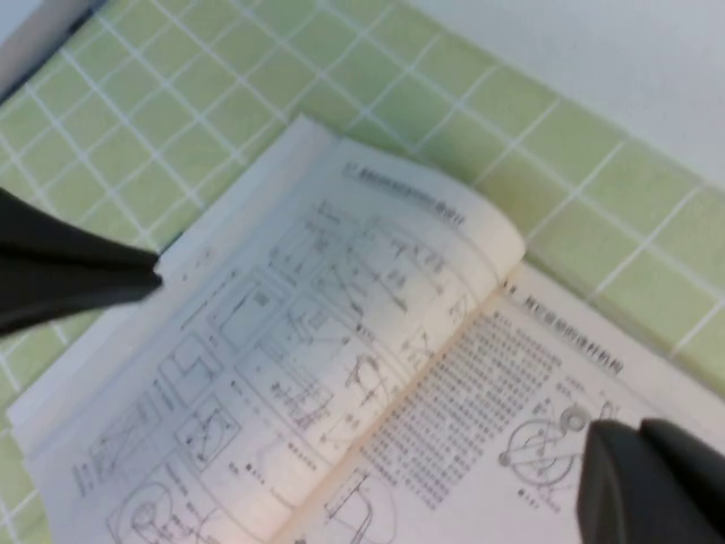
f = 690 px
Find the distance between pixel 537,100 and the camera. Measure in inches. around 15.8 in
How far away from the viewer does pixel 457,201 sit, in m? around 0.356 m
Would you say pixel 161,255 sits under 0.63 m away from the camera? yes
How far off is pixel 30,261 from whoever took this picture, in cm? around 14.0 cm
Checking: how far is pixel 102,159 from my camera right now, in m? around 0.491 m
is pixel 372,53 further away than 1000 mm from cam no
